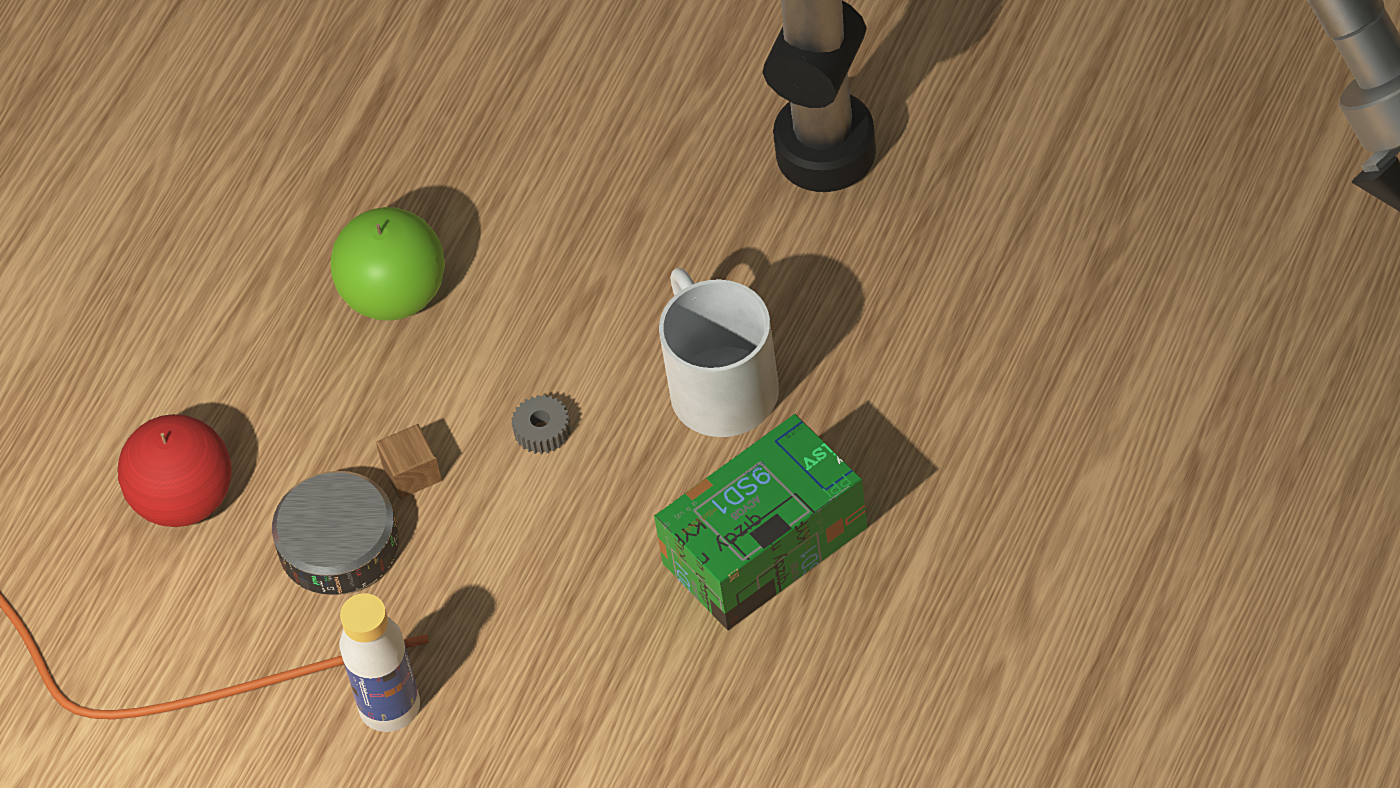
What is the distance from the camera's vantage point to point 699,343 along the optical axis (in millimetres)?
3317

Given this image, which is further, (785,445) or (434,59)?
(434,59)

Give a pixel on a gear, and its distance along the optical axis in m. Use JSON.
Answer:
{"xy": [545, 433], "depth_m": 3.287}

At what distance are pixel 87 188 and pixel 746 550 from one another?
625mm

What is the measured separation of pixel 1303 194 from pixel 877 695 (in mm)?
507

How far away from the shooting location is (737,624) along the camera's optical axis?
320.4cm

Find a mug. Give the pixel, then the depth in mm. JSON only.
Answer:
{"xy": [718, 356], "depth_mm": 3323}

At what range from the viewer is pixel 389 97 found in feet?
11.427

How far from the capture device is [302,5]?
353.9 centimetres

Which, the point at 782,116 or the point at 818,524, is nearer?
the point at 818,524

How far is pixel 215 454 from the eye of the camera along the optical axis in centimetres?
325.0

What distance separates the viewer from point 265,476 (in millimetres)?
3306

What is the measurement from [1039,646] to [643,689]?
27.0 centimetres

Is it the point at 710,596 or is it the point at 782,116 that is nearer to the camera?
the point at 710,596

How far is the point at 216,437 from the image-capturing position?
3263 millimetres

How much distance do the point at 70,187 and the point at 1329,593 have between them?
98.0 centimetres

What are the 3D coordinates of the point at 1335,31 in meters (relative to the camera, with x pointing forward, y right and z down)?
(3.114, 0.422, -0.241)

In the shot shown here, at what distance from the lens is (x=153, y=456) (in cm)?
323.8

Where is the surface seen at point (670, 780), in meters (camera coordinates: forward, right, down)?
(3.142, -0.020, 0.259)
